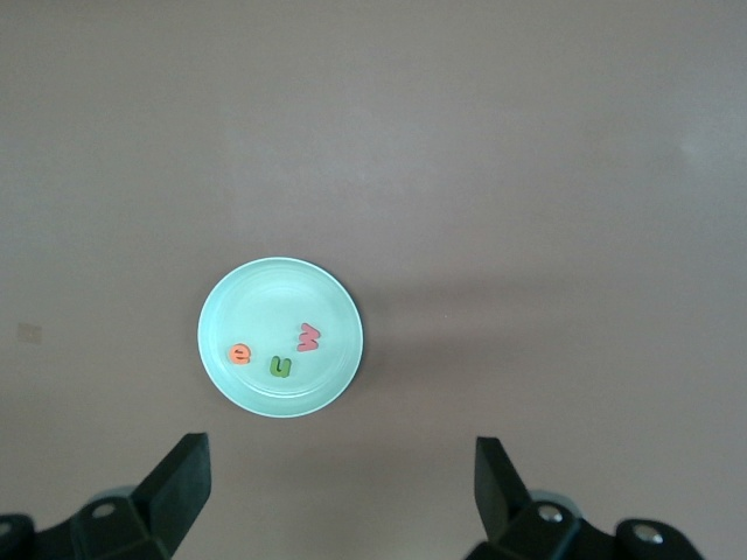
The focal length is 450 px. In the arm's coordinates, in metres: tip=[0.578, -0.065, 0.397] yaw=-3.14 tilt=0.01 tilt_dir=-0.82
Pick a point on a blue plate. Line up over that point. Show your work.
Blue plate: at (278, 329)
Where the gripper would land: (366, 294)
Gap right in the picture ≈ -0.111 m
Gap up in the picture ≈ -0.042 m
Picture right, in the arm's axes = (cos(yaw), sin(yaw)) = (cos(-3.14), sin(-3.14)) = (-1.000, -0.002)
Picture up, in the arm's axes = (-sin(yaw), cos(yaw)) = (0.002, -1.000)
Move = gap right × picture right + gap up × picture up = -0.111 × (-1.000, -0.002) + (-0.042) × (0.002, -1.000) = (0.111, 0.042) m
Goal = tip + move = (0.578, -0.065) + (0.111, 0.042) = (0.689, -0.023) m
Length of the move = √(0.111² + 0.042²) = 0.119 m
Lined up to begin with (within 0.02 m)? 0.119 ≥ 0.02, so no
